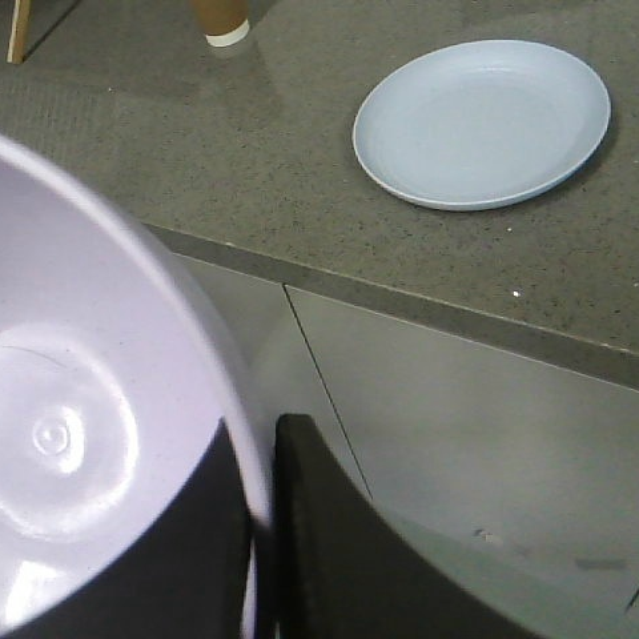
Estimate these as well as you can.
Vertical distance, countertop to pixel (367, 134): 2.2 centimeters
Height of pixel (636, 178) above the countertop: 0.0 centimeters
